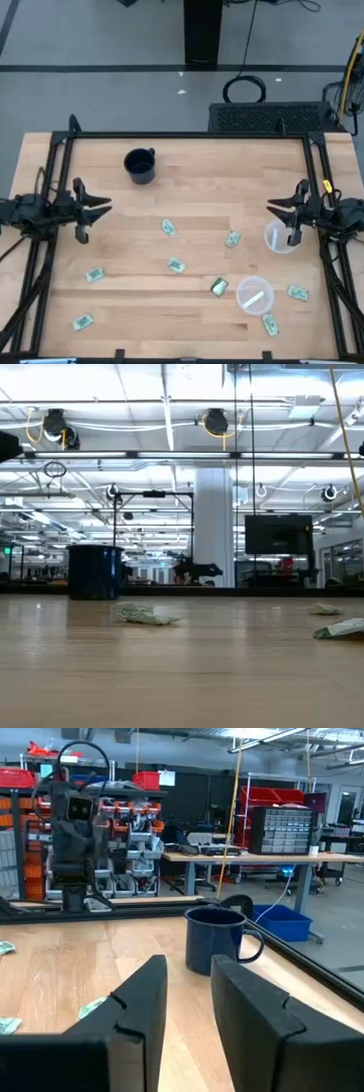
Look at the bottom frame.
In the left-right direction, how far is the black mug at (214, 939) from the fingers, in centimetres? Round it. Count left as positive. -8
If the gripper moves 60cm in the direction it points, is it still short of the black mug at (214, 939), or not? nope
